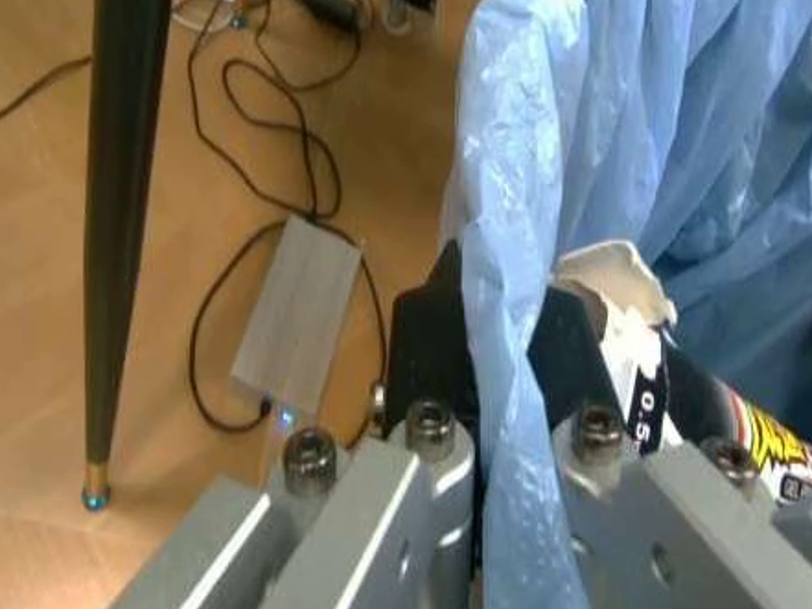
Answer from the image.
[INFO] breadth of the power brick (cm): 12.9
[INFO] the table leg / the power brick distance (cm): 51.3
[INFO] nearer to lens (the table leg / the power brick): table leg
